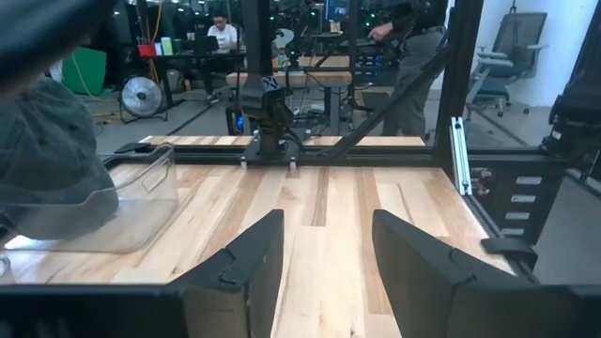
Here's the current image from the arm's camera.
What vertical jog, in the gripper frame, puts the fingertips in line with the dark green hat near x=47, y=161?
down by 6.6 centimeters
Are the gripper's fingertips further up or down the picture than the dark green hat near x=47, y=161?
down
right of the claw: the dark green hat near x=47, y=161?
nope
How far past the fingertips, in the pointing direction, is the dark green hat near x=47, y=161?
~27.8 centimeters
